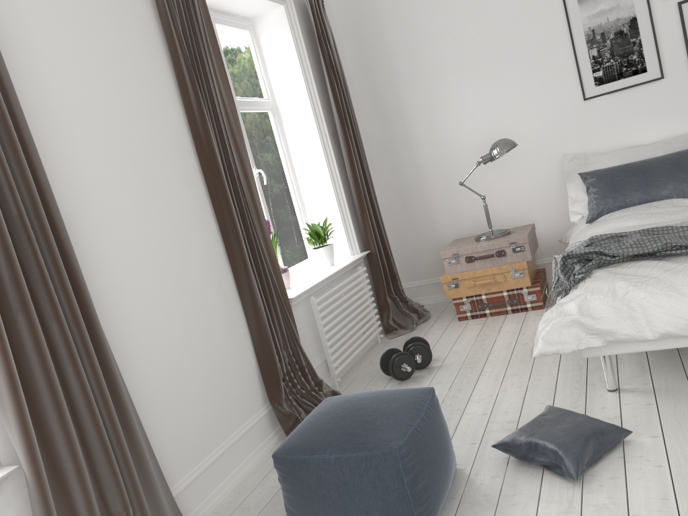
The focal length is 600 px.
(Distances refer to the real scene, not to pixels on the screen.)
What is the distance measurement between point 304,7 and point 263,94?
78 cm

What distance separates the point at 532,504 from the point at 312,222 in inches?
118

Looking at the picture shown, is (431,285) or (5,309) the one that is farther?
(431,285)

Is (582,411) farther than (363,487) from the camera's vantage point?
Yes

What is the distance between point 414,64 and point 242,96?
155cm

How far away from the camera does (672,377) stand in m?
2.74

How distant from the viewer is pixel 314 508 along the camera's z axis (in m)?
2.08

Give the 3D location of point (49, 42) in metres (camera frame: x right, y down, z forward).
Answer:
(-1.17, -0.85, 2.36)

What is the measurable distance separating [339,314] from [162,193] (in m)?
1.77

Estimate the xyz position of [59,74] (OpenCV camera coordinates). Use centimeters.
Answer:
(-113, -73, 237)

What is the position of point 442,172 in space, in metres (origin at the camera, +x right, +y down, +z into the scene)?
(0.84, -0.73, 5.06)

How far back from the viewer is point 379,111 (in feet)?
16.9

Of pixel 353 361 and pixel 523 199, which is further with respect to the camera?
pixel 523 199

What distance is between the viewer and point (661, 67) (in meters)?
4.27

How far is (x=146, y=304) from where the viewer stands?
2.57 m

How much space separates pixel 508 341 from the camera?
3.81 metres

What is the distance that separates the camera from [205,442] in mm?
2737

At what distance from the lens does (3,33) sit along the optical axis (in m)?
2.18

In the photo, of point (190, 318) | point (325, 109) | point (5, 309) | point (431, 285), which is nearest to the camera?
point (5, 309)

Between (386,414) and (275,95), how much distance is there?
309cm

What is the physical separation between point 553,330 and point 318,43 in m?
2.97

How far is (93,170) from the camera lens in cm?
244

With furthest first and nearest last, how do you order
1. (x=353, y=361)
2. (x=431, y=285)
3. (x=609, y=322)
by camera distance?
(x=431, y=285)
(x=353, y=361)
(x=609, y=322)
